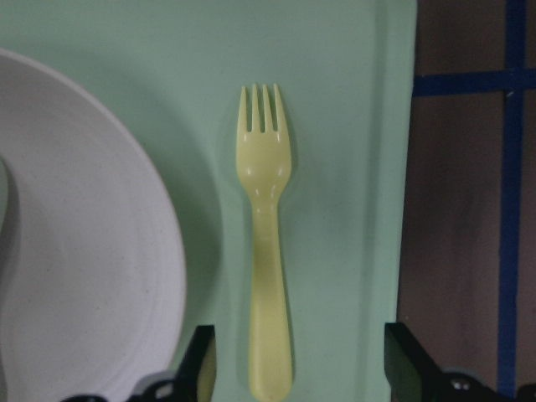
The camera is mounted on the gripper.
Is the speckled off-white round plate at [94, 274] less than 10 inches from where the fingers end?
Yes.
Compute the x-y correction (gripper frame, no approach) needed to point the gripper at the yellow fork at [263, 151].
0.6 inches to the left; 3.1 inches up.
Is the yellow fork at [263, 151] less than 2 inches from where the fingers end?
No.
